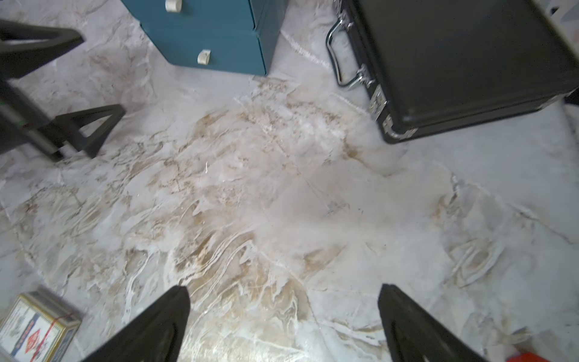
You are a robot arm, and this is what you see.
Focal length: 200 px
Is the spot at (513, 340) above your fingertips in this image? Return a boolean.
False
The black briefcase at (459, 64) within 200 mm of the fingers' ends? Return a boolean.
False
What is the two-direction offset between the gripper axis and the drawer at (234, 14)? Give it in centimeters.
left: 6.4, up: 14.5
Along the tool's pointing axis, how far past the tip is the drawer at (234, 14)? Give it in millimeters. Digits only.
238
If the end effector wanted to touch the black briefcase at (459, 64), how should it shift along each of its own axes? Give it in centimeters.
right: 19.8, up: 9.4, forward: 20.2
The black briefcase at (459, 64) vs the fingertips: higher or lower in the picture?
Higher
